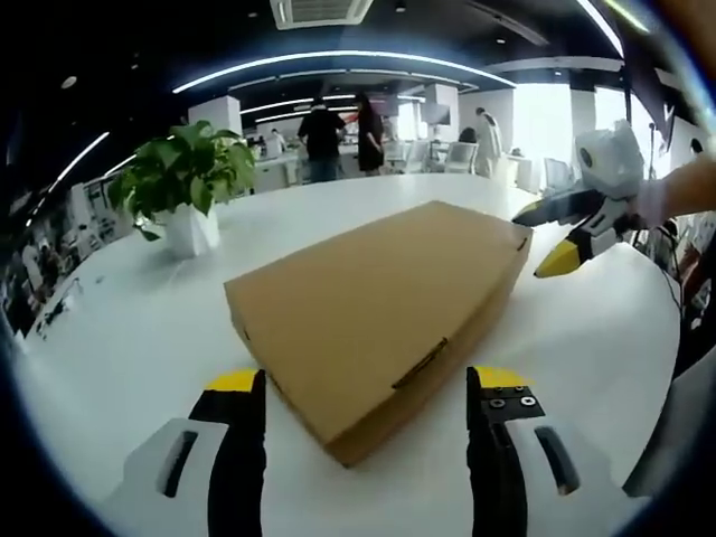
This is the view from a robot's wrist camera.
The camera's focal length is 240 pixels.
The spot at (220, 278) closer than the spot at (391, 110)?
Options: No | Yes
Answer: Yes
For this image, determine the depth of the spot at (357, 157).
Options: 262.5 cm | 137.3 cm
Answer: 262.5 cm
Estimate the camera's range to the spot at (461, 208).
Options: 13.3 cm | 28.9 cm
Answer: 28.9 cm
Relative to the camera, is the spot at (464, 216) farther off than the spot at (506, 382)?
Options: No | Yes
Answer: Yes
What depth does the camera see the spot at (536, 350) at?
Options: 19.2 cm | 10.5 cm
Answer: 19.2 cm
